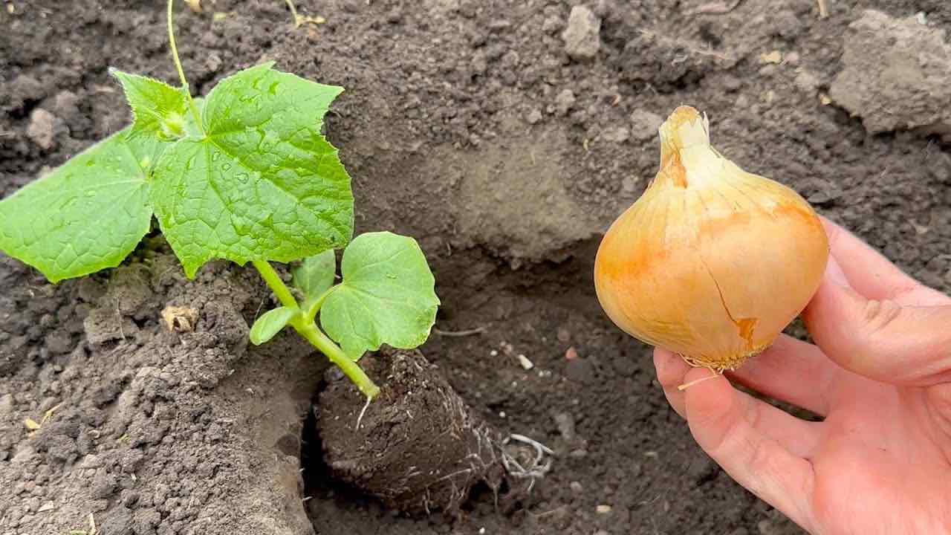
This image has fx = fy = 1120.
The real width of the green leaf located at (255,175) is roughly 7.3 cm.
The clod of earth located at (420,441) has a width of 5.7 cm.
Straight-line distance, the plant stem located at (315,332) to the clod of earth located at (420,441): 6.5 cm.
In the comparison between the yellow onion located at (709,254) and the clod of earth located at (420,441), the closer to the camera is the yellow onion.
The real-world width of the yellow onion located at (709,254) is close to 7.5 cm.
